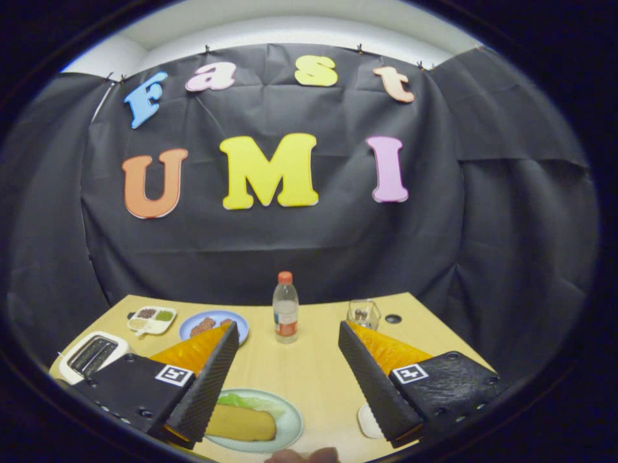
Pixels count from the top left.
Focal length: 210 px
How far is point (405,173) from me, looking through this camera? Roughly is fine. Tell me briefly.
Point (405,173) lies at roughly 78 centimetres from the camera.
Please compare the tabletop at (317,373) and the blue plate at (218,319) and say which is nearer to the camera. Use a full sentence.
Out of the tabletop at (317,373) and the blue plate at (218,319), closest to the camera is the tabletop.
Could you estimate how far the divided white tray at (152,318) is from the camera? Roughly is fine. Use a full sentence.
The estimated depth of the divided white tray at (152,318) from the camera is 47 centimetres.
Estimate depth: point (345,288). Roughly is fine. Tell me briefly.
The distance from the camera to point (345,288) is 86 centimetres.
Determine the distance from the blue plate at (218,319) to point (249,163). Roughly is fine. Use a full sentence.
The distance from the blue plate at (218,319) to point (249,163) is 64 centimetres.
Say the depth of point (367,163). Roughly is fine. Tell me briefly.
Measured from the camera, point (367,163) is 77 centimetres away.
What depth would a depth sensor at the camera report for point (249,163)? Roughly is fine. Tell me briefly.
The distance from the camera to point (249,163) is 72 centimetres.
